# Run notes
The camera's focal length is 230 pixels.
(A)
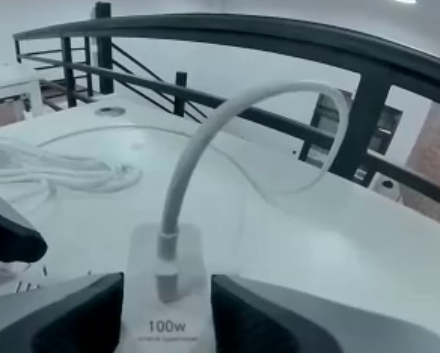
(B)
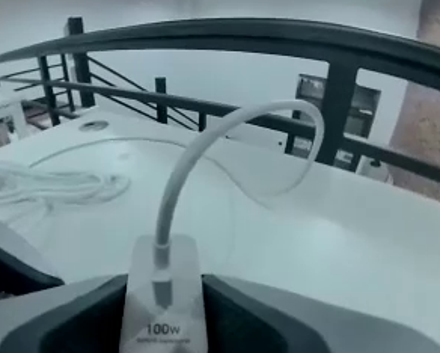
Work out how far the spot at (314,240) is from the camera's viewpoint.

about 22.6 centimeters

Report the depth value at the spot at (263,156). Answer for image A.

about 37.0 centimeters

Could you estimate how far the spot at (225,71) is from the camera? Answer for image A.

about 494.1 centimeters

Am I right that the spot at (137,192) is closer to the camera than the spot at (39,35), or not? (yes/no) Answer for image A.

yes

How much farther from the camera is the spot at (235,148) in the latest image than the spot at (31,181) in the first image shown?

20.1 centimeters

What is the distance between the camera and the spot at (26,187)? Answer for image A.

about 18.8 centimeters

